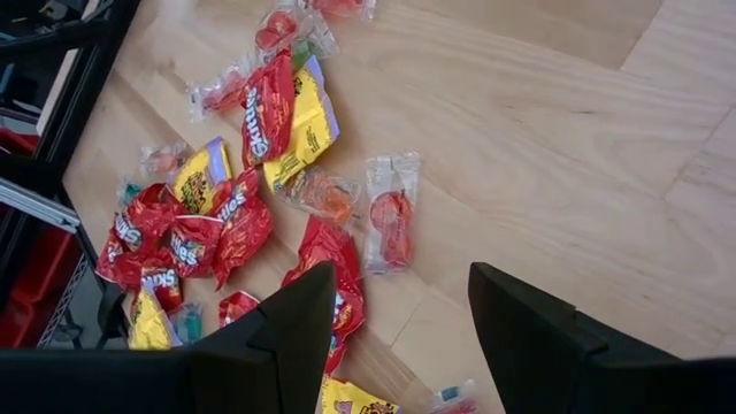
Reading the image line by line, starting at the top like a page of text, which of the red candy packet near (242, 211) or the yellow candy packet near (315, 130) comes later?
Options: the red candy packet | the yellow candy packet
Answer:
the red candy packet
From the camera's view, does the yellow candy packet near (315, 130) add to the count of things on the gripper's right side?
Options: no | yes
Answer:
no
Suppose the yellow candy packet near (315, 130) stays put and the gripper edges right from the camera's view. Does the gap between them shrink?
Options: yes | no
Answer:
no
